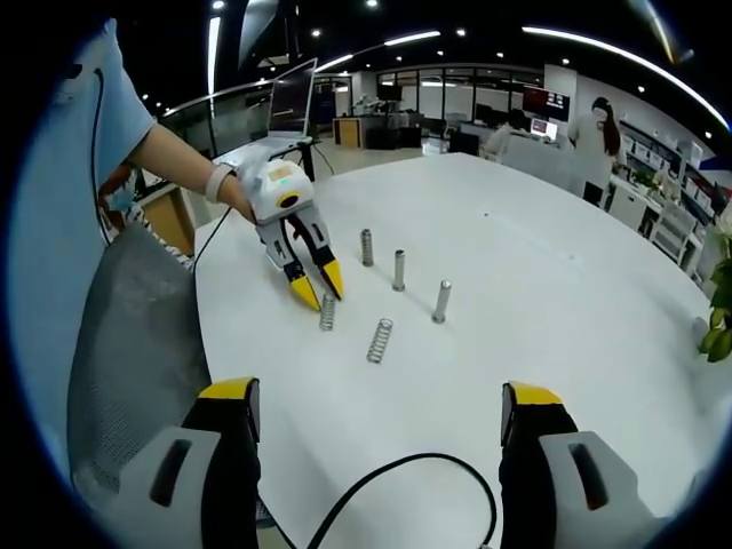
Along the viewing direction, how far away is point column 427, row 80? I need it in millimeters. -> 4276 mm
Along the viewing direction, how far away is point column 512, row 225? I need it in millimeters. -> 465 mm
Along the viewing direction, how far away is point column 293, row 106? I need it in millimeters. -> 545 mm
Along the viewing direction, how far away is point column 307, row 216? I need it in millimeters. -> 296 mm
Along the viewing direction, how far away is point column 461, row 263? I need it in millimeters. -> 365 mm
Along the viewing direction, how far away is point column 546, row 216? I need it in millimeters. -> 511 mm
